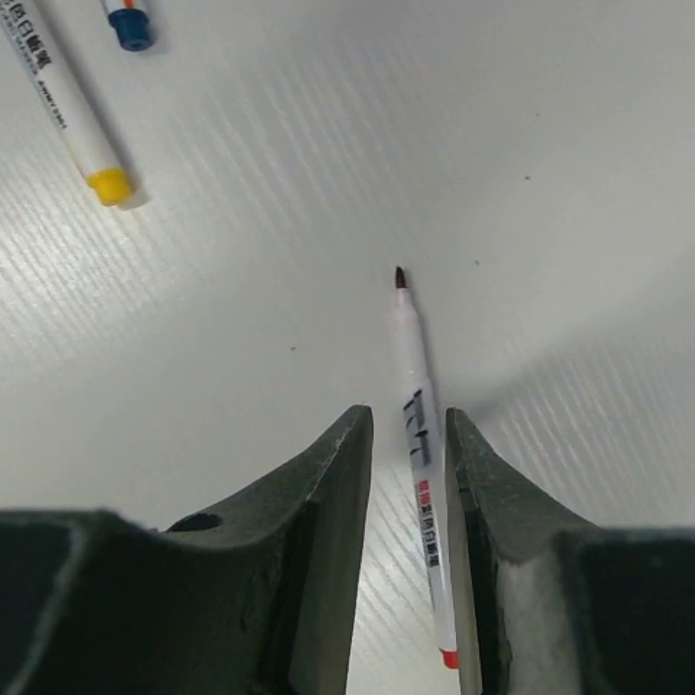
> Measure the gap from the fingertips to the blue cap. [centimetres] Leave out the unit.
13.9
> Give me the side offset to the pen @ (x=422, y=416), measured from the fingertips. [centimetres]
0.4 left
> Along the approach direction, how far must the gripper still advance to reach the pen @ (x=422, y=416) in centimetres? Leave out the unit.
2.1
